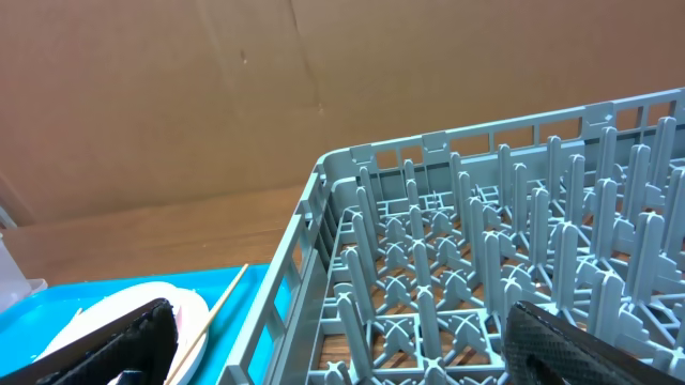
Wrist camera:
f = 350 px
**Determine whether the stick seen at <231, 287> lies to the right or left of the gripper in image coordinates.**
left

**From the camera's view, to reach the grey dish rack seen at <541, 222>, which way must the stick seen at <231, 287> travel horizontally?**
right

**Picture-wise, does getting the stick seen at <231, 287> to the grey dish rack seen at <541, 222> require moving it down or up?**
up

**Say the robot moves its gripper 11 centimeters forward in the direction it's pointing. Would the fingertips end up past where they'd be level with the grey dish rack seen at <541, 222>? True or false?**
false

